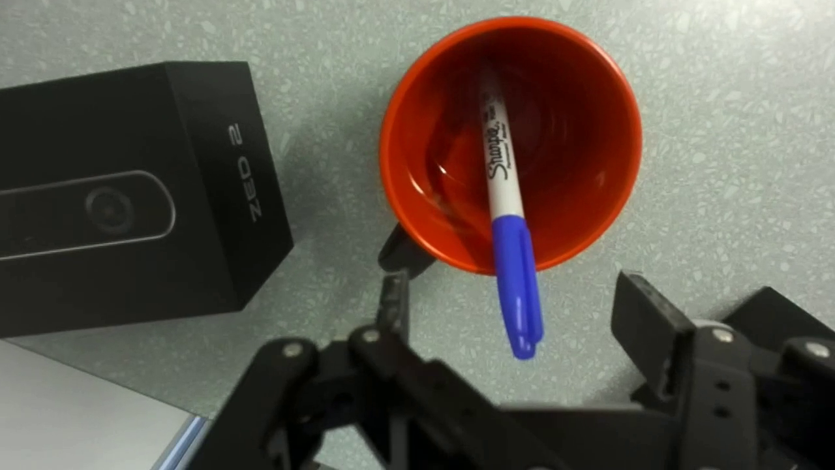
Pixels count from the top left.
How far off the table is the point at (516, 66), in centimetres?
about 1.8 centimetres
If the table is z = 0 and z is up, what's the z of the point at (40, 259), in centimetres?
about 7.8 centimetres
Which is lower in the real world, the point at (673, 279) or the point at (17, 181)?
the point at (673, 279)
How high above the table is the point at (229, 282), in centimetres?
about 7.7 centimetres
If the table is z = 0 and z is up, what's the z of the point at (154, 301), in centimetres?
about 7.8 centimetres
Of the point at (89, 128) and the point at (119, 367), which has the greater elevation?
the point at (89, 128)
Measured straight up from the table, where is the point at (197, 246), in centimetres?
about 7.7 centimetres
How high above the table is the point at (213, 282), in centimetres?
about 7.7 centimetres
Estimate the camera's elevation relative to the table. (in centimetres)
about 25.1 centimetres
